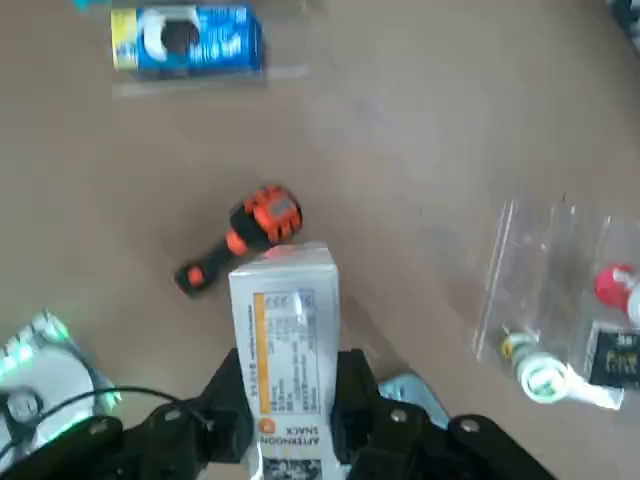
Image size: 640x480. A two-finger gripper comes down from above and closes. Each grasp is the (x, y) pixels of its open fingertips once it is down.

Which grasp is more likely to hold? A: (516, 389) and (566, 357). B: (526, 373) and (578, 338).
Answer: A

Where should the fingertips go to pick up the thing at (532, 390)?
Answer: [[509, 383], [562, 352]]

